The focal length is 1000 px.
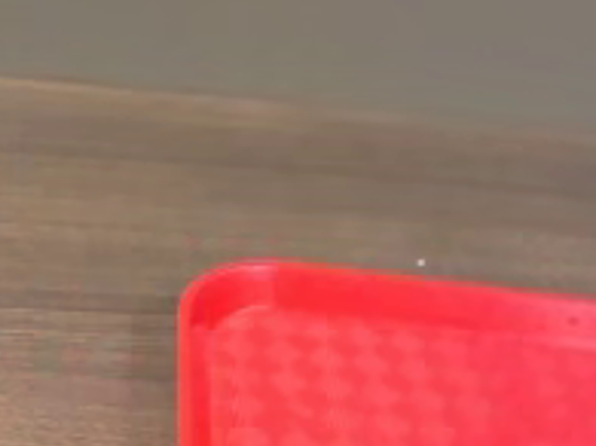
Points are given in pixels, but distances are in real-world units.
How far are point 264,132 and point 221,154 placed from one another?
0.139ft

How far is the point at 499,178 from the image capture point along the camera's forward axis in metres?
0.592

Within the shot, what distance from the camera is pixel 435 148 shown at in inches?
24.13

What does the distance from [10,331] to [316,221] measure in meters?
0.180

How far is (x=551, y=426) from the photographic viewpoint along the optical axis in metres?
0.408

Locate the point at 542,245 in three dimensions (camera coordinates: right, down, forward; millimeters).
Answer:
(114, 11, 534)

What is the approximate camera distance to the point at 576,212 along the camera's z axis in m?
0.572

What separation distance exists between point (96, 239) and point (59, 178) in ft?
0.191

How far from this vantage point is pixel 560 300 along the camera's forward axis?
0.462 m

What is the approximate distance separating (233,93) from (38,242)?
220 mm

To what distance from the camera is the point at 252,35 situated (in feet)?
2.001

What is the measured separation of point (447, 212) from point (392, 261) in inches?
2.53

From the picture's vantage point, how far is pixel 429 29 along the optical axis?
62.8cm

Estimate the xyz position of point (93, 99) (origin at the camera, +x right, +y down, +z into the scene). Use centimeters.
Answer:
(-12.2, -7.4, 58.4)

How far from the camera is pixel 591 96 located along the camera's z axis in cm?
67.0

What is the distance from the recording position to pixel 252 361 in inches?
15.66

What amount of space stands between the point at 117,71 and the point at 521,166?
9.39 inches

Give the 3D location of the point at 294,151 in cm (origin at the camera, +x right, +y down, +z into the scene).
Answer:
(-0.4, -4.0, 57.5)
